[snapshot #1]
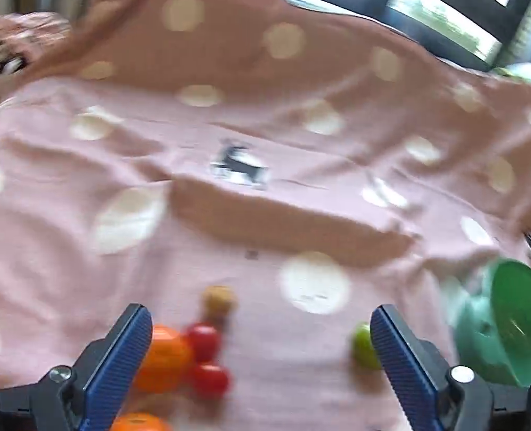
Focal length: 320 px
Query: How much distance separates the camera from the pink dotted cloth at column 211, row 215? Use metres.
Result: Around 0.308 metres.
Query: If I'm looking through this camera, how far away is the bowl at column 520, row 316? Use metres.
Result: Around 0.309 metres.
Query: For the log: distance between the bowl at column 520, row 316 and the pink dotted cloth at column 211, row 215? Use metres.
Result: Around 0.410 metres.
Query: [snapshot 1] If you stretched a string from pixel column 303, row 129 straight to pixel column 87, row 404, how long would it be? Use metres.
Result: Around 0.472 metres.
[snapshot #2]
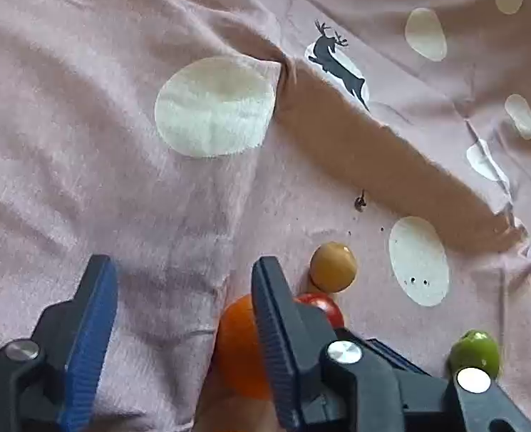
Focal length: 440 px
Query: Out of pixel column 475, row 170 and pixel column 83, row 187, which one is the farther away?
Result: Pixel column 475, row 170.
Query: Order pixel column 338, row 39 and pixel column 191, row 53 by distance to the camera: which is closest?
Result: Pixel column 191, row 53.
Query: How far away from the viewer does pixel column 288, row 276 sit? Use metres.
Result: Around 0.234 metres.
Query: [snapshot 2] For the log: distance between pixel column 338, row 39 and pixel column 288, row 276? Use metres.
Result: Around 0.254 metres.
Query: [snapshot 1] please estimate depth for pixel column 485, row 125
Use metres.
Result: Around 0.546 metres.
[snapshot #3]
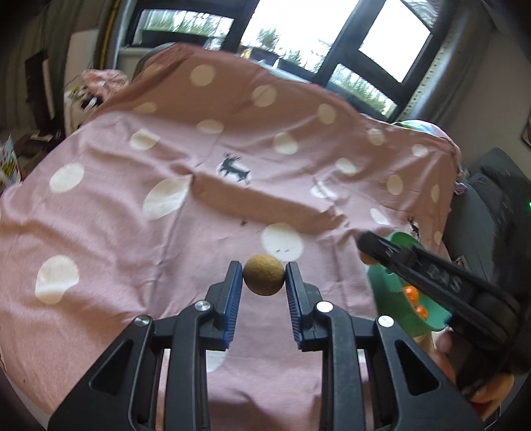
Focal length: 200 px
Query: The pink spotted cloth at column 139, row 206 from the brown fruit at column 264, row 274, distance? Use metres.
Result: Around 0.221 metres.
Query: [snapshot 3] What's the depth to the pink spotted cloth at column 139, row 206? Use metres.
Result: Around 0.242 metres.
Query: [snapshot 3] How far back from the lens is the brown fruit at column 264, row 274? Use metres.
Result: Around 0.116 metres.
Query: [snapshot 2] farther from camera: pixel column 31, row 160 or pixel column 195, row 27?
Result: Pixel column 195, row 27.
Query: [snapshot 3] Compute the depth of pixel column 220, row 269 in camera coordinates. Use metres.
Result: Around 0.240 metres.
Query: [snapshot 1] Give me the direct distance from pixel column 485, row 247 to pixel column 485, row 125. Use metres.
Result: Around 0.311 metres.
